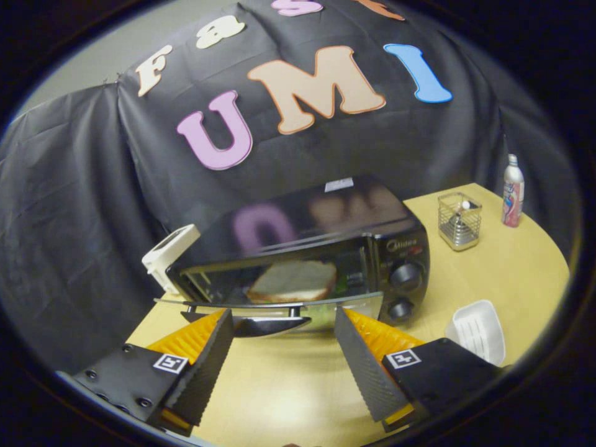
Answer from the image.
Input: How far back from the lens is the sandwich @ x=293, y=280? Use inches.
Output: Around 11.3 inches.
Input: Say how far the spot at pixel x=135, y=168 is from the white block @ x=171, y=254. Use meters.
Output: Around 0.660 meters.
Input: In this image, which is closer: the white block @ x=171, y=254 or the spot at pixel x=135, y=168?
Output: The white block @ x=171, y=254.
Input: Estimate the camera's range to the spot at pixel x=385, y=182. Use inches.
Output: Around 27.1 inches.
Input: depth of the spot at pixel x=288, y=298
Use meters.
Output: Around 0.257 meters.
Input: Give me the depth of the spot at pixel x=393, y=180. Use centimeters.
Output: Around 67.7 centimeters.
